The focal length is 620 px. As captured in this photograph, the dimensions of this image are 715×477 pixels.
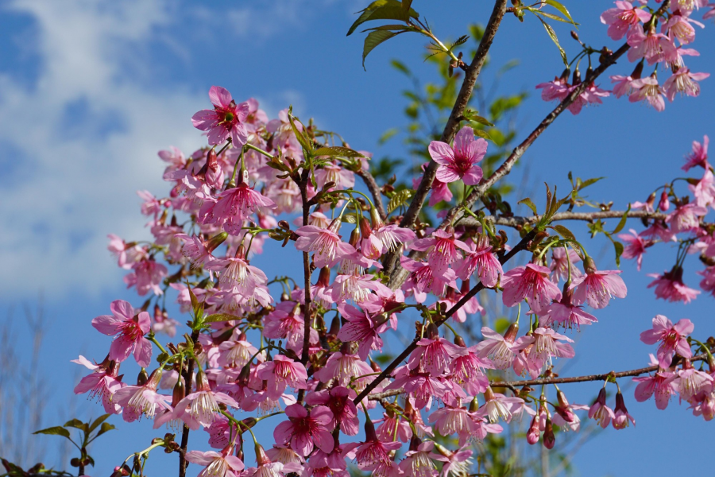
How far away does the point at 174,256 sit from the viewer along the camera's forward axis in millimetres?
2945

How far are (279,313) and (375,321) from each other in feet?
1.37

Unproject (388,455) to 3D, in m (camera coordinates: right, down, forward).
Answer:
(0.08, 0.57, 1.62)

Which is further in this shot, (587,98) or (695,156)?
(695,156)

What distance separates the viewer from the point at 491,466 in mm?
4691

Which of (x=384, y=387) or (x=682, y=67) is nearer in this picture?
(x=384, y=387)

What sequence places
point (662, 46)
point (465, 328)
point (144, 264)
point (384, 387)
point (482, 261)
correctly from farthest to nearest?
point (465, 328) → point (144, 264) → point (662, 46) → point (384, 387) → point (482, 261)

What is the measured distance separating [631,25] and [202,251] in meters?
1.77

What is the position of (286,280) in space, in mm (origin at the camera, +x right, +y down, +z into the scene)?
(-243, 143, 2123)

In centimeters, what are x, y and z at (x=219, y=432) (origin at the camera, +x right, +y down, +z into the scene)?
(-37, 52, 167)

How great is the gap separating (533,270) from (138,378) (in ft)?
3.31

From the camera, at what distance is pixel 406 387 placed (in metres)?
1.50

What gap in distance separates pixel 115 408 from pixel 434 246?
3.08 ft

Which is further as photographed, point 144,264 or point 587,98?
point 144,264

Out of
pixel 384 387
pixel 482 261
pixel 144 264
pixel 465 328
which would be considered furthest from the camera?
pixel 465 328

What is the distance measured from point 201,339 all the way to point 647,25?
6.34ft

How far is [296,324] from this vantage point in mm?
1819

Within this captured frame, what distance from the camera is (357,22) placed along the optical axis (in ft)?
5.24

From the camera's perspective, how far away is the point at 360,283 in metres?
1.51

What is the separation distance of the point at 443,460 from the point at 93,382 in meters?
0.95

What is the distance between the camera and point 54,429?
1.86 meters

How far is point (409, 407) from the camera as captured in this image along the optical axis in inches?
69.2

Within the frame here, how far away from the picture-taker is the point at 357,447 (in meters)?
1.58
